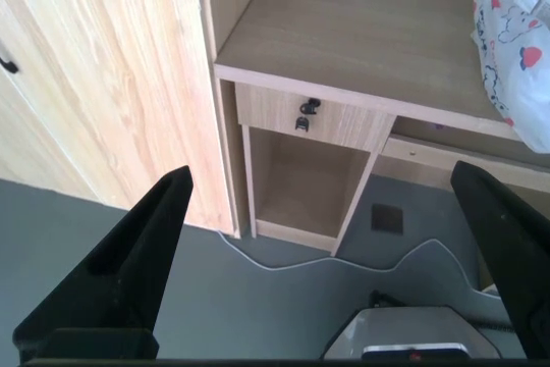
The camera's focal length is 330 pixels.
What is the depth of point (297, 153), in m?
1.20
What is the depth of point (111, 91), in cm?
65.1
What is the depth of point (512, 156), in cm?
63.0
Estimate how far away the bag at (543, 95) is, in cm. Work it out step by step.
Actual size ≈ 17.4 cm
Edge pixels: (543, 24), (543, 152)
Size in the image = 152 - 24 = 128 px
Distance from the camera = focal length * actual size / size in the image = 330 * 17.4 / 128 = 44.9 cm
